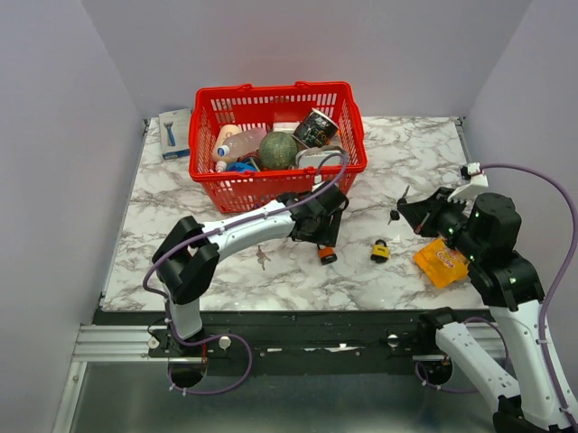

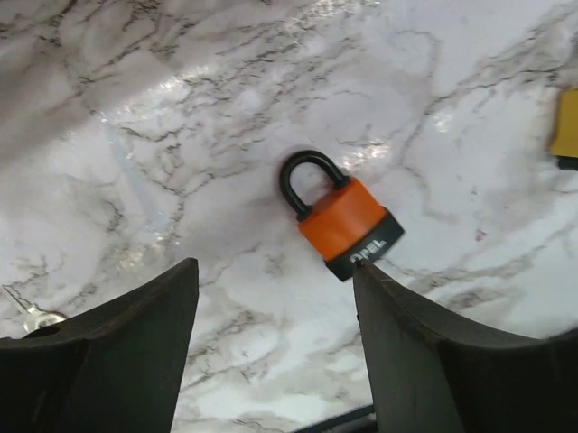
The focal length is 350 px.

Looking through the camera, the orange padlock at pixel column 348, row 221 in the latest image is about 7 inches away.
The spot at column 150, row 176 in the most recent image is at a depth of 7 inches.
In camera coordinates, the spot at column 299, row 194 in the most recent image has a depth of 8 inches.
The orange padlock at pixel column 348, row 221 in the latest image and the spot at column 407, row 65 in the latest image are 3 inches apart.
